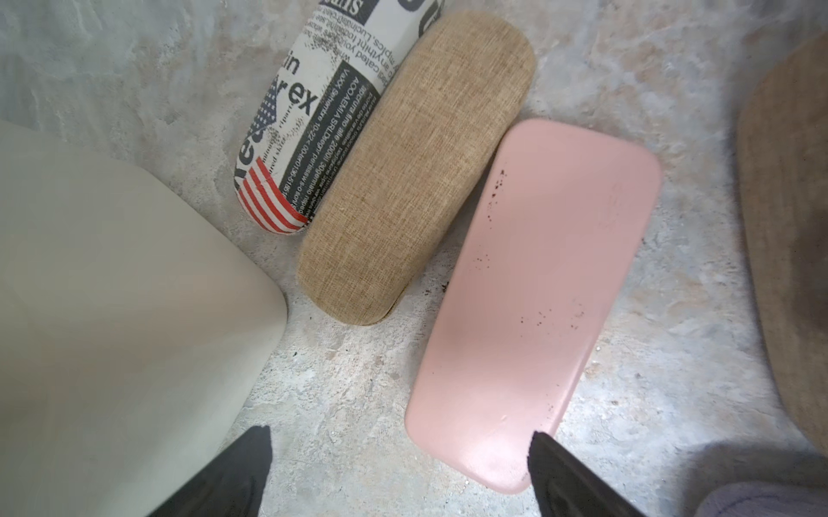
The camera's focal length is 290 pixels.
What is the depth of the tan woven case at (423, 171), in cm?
13.3
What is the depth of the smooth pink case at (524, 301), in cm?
12.4
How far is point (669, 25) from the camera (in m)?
0.132
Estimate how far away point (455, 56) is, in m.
0.121
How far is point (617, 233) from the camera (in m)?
0.119
